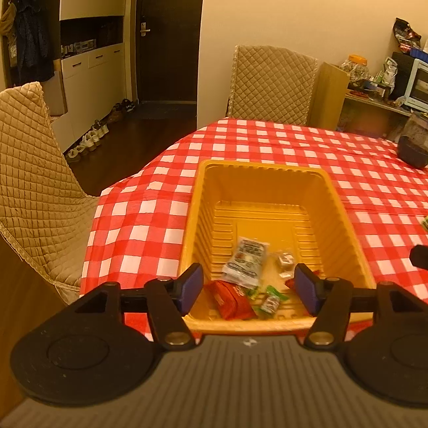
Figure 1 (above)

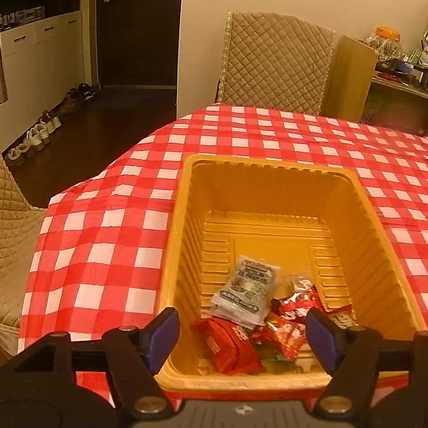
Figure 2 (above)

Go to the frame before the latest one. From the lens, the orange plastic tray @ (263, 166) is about 397 mm away.
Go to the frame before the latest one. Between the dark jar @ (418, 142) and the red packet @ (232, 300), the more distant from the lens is the dark jar.
